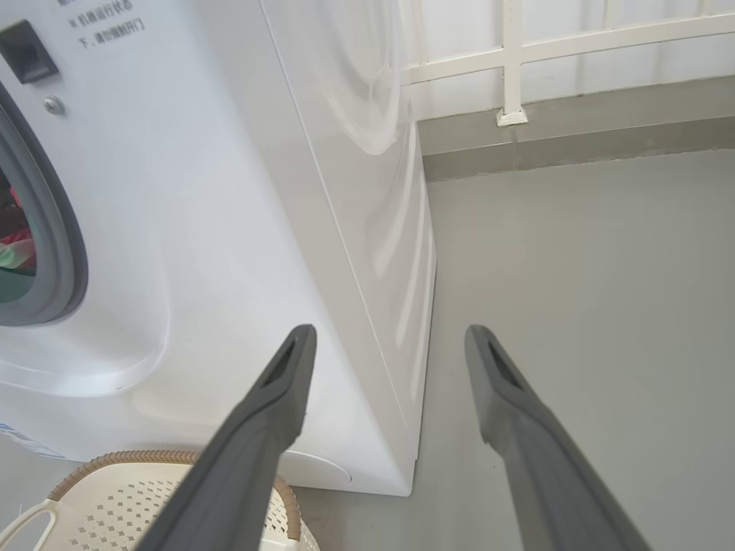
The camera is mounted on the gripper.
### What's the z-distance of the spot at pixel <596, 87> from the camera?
41.7 inches or so.

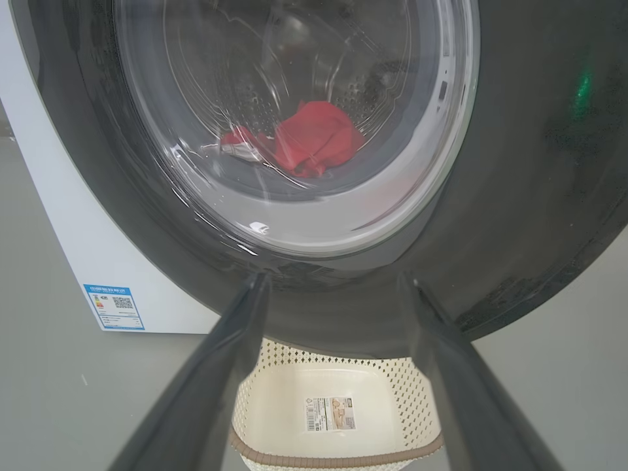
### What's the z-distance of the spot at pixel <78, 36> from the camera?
11.7 inches or so.

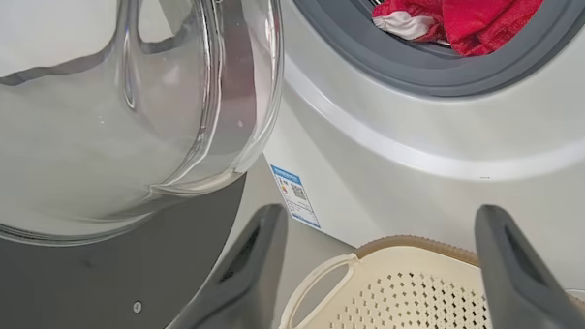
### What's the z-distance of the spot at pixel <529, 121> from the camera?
14.7 inches or so.

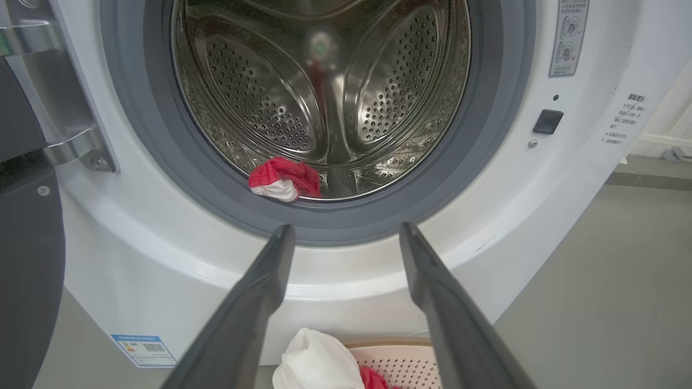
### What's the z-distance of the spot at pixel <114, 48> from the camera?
7.1 inches or so.

